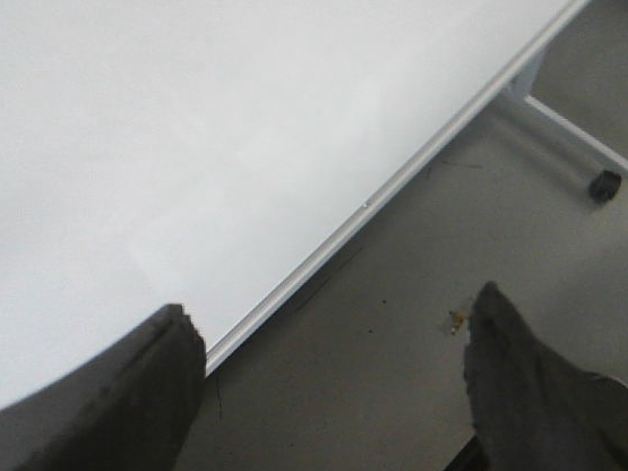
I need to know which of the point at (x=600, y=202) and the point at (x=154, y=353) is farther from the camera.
The point at (x=600, y=202)
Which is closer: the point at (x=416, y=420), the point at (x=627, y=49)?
The point at (x=416, y=420)
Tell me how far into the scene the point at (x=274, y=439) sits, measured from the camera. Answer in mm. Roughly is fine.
1085 millimetres
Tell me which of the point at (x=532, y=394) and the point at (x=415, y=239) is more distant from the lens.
The point at (x=415, y=239)
